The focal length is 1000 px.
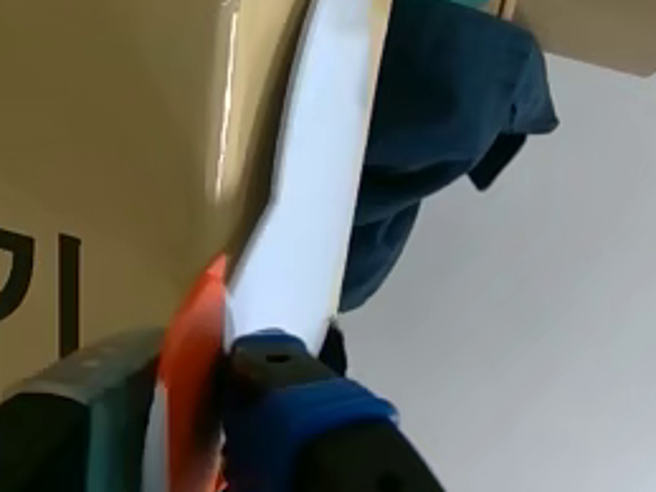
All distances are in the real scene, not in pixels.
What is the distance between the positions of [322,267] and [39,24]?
81 mm

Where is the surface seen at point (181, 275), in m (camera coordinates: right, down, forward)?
(-0.019, 0.004, 0.127)

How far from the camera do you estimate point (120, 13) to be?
0.377ft

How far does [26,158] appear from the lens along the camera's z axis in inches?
4.97

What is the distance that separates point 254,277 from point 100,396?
46 mm

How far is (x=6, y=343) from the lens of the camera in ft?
0.459

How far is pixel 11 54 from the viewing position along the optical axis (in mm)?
121

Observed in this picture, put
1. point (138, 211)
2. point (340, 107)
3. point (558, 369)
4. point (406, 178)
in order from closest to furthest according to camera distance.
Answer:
point (138, 211) → point (340, 107) → point (406, 178) → point (558, 369)

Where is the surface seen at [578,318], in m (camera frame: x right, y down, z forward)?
(0.359, 0.105, 1.428)

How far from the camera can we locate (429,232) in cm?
138.7

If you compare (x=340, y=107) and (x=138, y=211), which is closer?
(x=138, y=211)

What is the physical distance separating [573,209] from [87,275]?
1213 millimetres

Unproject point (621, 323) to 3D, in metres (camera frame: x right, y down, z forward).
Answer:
(0.416, 0.111, 1.413)

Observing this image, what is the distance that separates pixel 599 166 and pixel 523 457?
0.665 metres

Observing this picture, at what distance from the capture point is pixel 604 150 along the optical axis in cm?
121.5

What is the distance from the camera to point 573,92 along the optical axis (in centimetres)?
116.8

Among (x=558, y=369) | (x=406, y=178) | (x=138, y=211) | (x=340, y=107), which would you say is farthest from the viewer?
(x=558, y=369)

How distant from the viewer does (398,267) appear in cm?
145.4

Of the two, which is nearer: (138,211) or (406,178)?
(138,211)

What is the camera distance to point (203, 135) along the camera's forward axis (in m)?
0.119

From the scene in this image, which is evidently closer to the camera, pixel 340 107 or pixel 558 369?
pixel 340 107

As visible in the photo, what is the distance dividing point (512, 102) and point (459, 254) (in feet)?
2.687

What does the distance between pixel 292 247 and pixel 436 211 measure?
1.214 meters
